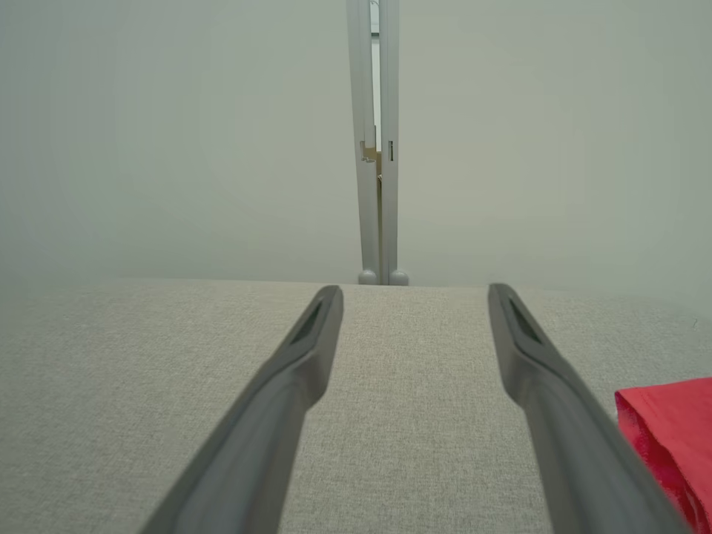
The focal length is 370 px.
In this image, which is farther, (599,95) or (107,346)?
(599,95)

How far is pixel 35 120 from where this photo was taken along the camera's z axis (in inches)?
29.82

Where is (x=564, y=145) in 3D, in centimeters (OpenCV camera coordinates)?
(36.5, -21.3, 59.8)

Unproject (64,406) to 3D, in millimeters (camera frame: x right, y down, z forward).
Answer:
(-229, 111, 311)

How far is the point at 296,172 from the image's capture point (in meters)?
0.715

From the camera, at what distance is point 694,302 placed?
0.668m

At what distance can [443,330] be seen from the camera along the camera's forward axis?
370mm

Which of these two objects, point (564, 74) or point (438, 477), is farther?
point (564, 74)

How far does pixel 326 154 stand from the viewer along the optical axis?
69.0 centimetres

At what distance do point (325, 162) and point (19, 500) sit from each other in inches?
23.22

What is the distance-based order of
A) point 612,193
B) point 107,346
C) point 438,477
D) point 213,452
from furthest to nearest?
1. point 612,193
2. point 107,346
3. point 438,477
4. point 213,452

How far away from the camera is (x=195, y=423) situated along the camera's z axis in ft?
0.936

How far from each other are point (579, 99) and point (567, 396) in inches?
26.27

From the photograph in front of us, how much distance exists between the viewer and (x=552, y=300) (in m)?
0.422

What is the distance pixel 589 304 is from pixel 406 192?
0.388 m

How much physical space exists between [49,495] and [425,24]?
0.693 metres

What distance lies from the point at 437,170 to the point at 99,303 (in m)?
0.545

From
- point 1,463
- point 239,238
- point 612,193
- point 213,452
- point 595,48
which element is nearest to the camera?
point 213,452

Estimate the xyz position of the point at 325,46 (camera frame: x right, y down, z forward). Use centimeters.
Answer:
(-4.8, -36.4, 60.7)

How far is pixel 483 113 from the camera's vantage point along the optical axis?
60.5 cm

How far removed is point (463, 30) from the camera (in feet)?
1.830

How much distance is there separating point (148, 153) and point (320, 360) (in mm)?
804
